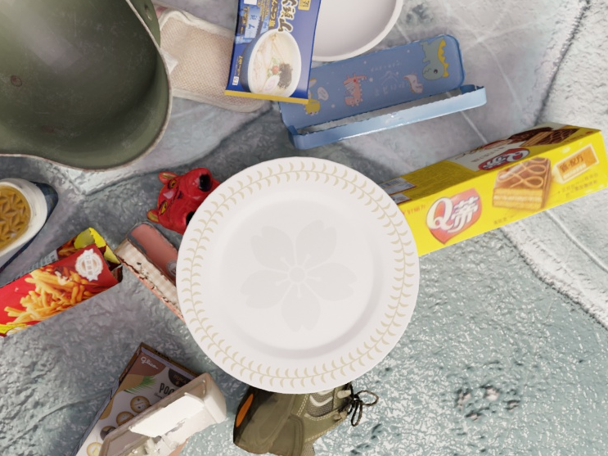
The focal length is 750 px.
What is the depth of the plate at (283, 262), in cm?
75.7
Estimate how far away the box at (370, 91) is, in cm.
79.3
